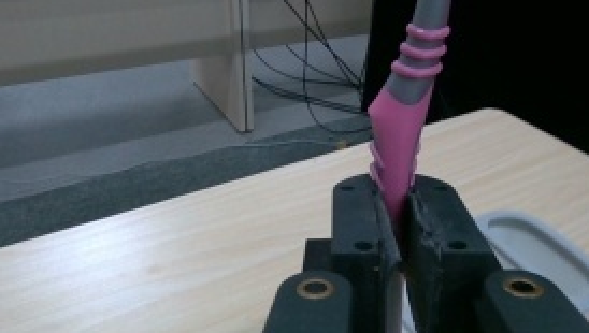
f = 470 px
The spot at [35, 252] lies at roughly 401 mm from the camera.
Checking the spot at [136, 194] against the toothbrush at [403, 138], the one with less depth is the toothbrush at [403, 138].
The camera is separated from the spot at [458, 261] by 73 mm.
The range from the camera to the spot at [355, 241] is 79 mm.
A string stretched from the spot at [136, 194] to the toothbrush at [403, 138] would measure 1518 mm.
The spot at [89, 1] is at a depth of 1384 mm.
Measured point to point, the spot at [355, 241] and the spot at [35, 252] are 393 mm apart.
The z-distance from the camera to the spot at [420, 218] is 90 mm.
